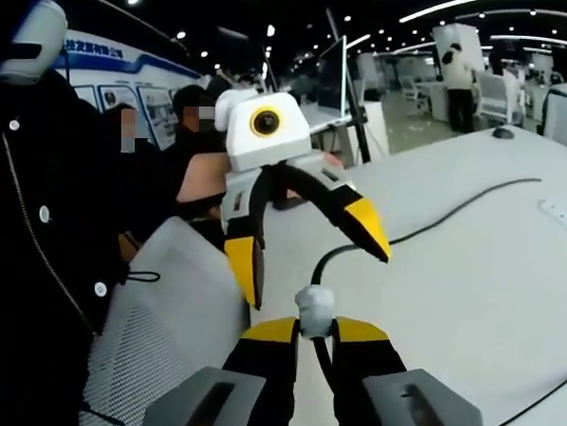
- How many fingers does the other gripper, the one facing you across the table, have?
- Two fingers
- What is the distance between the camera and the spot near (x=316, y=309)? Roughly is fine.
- approximately 11 cm
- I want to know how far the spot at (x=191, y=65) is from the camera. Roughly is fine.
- approximately 314 cm
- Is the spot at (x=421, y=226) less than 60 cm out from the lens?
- yes
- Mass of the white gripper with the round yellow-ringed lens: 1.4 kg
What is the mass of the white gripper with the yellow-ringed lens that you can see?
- Its mass is 1.4 kg.
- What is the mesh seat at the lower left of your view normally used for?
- Sitting on
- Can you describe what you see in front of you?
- My gripper is at a black cable with a whitish lump on it over a pale table, facing another gripper, with people and office furniture in the background.
